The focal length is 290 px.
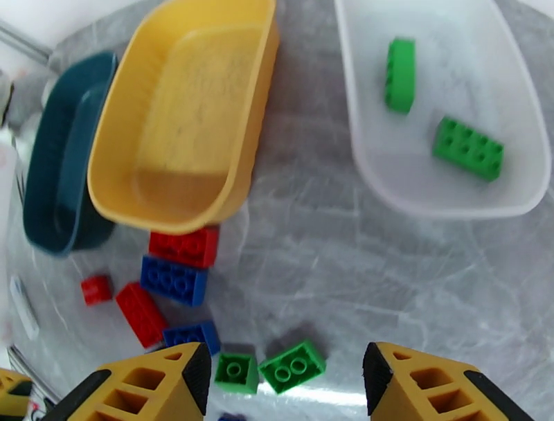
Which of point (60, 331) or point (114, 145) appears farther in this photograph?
point (60, 331)

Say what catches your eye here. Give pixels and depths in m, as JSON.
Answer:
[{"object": "white tray", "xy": [478, 76], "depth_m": 0.215}]

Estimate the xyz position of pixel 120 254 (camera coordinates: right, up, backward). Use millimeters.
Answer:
(-183, -48, -287)

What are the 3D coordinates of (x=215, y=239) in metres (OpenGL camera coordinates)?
(-0.060, -0.024, -0.251)

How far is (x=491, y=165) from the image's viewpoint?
7.55 inches

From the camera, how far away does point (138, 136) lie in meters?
0.284

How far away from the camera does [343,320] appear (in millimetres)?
229

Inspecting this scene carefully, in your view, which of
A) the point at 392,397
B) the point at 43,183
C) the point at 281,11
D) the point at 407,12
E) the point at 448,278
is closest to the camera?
the point at 392,397

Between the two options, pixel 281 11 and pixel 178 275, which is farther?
pixel 281 11

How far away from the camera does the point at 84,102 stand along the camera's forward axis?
0.329 meters

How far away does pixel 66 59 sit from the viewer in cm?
38.2

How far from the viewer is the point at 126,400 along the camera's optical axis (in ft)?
0.173

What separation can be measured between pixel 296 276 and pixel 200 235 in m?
0.089

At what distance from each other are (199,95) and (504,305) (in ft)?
1.194

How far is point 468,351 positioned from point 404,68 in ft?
0.828

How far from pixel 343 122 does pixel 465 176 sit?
0.390ft

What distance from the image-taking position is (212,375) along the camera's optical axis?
24.6 centimetres

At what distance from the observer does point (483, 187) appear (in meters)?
0.209
